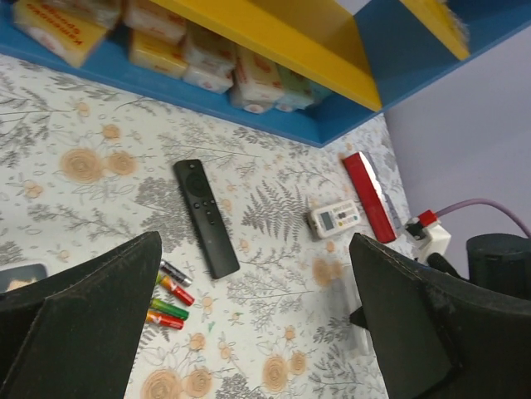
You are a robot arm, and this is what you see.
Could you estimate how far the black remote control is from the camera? 39.2 centimetres
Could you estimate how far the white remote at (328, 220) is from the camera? 53.5 centimetres
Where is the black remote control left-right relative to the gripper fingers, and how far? left: 5.5 centimetres
